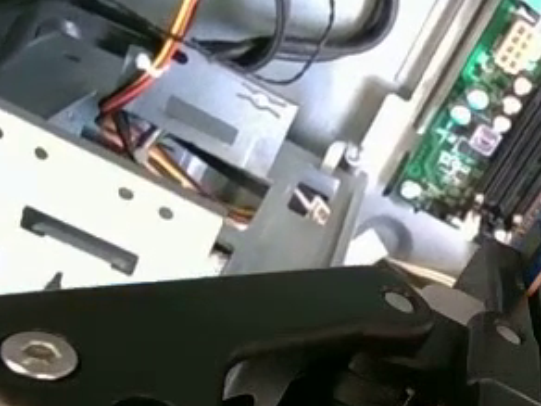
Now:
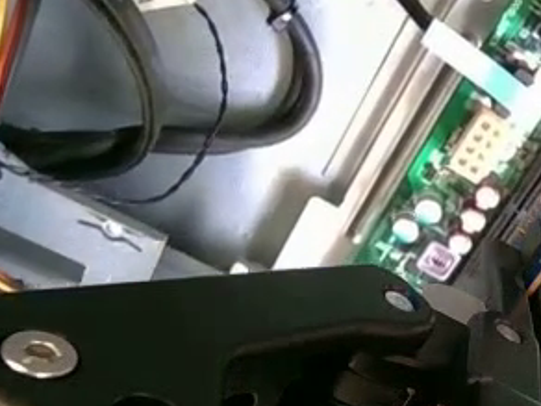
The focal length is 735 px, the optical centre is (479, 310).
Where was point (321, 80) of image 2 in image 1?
[398, 2]
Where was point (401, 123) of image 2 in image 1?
[455, 36]
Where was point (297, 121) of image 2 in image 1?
[379, 34]
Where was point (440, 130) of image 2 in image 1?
[486, 38]
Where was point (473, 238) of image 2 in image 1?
[511, 118]
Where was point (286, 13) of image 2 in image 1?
out of view
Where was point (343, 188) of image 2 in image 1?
[411, 89]
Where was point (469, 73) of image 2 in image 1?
out of view
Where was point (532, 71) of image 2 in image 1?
out of view
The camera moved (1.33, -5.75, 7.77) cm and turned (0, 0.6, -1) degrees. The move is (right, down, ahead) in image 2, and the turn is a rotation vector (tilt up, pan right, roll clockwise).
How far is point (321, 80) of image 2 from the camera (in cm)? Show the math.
In image 1: (398, 2)
Lens distortion: small
With the camera's turn undone = (398, 2) rotated by (0, -0.6, 1) degrees = (396, 0)
Shift in y = 0 - 80 = -80 px
Pixels from centre = 0 - 310 = -310 px
Depth = (focal length × move down - pixels from centre × move ahead) / shift = (735 × (-5.75) - (-310) × 7.77) / (-80) = (-4226.25 - (-2408.7)) / (-80) = -1817.55 / (-80) = 22.7 cm
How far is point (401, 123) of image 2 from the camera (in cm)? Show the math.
In image 1: (455, 36)
Lens distortion: small
With the camera's turn undone = (455, 36) rotated by (0, -0.6, 1) degrees = (452, 35)
Shift in y = 35 - 123 = -88 px
Pixels from centre = 35 - 310 = -275 px
Depth = (focal length × move down - pixels from centre × move ahead) / shift = (735 × (-5.75) - (-275) × 7.77) / (-88) = (-4226.25 - (-2136.75)) / (-88) = -2089.5 / (-88) = 23.7 cm
